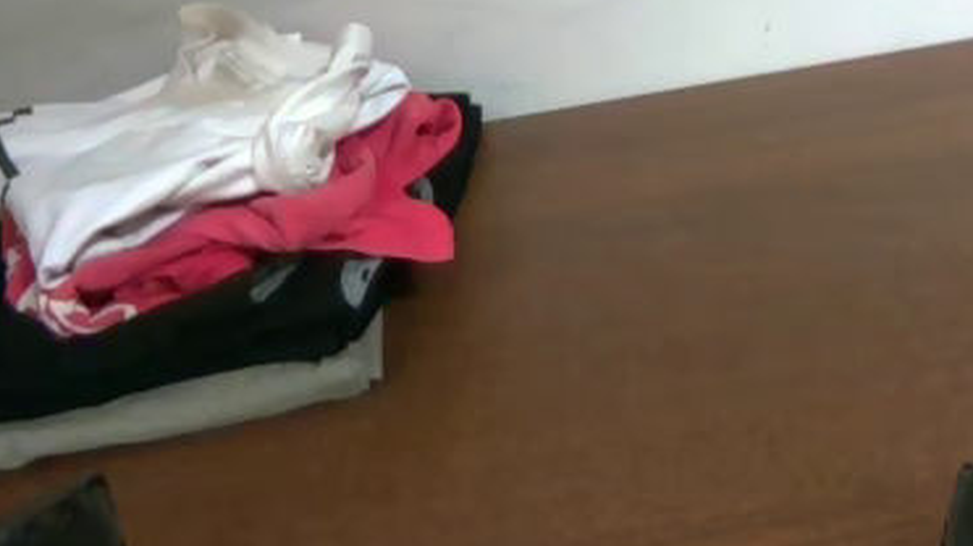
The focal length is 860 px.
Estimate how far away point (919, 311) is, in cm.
37.1
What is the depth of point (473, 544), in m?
0.305
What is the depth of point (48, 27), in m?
0.605
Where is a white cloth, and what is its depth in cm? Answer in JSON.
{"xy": [218, 132], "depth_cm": 39.3}
